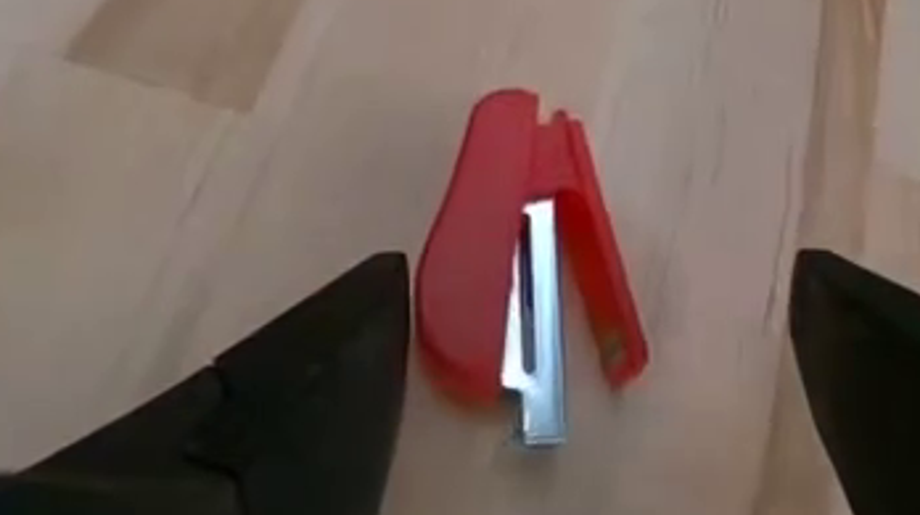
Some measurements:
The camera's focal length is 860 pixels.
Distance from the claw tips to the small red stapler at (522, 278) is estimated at 0.5 in.
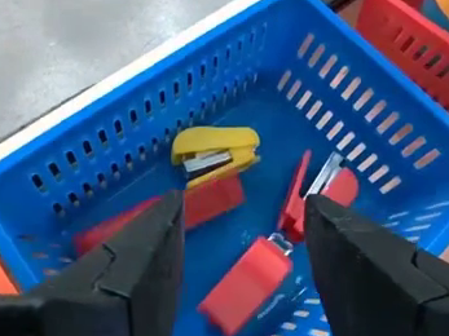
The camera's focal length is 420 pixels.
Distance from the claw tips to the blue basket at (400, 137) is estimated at 3.8 in.
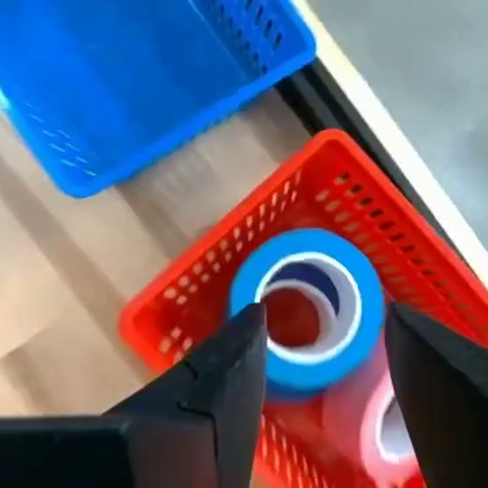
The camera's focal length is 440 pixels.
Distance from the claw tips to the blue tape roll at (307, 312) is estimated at 3.8 in.
